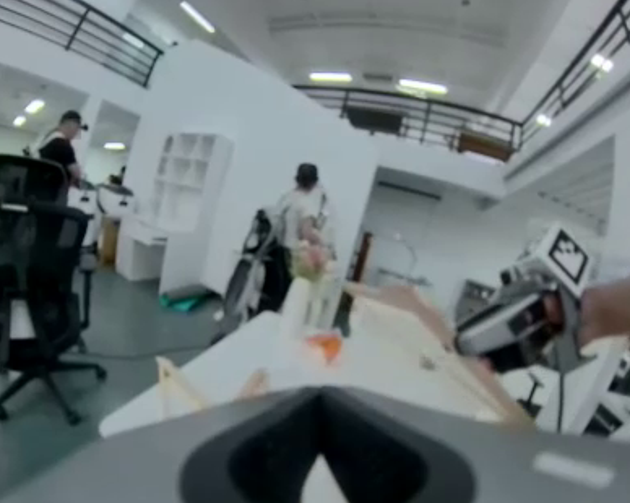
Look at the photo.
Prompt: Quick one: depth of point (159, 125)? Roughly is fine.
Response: 314 cm

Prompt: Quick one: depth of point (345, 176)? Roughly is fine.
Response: 234 cm

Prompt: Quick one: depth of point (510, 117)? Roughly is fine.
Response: 409 cm

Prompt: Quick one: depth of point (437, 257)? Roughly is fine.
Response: 419 cm

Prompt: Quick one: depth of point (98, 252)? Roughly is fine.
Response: 264 cm

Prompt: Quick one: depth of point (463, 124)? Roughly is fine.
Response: 349 cm

